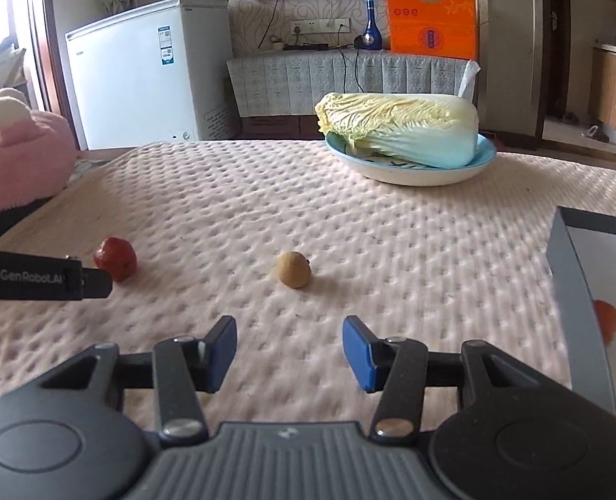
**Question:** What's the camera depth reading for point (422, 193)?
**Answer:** 13.6 inches.

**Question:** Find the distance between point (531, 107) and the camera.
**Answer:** 65.7 inches.

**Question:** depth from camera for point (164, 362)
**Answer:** 3.1 inches.

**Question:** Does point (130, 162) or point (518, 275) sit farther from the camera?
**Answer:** Point (130, 162).

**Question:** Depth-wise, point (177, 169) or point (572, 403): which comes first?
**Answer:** Point (572, 403).

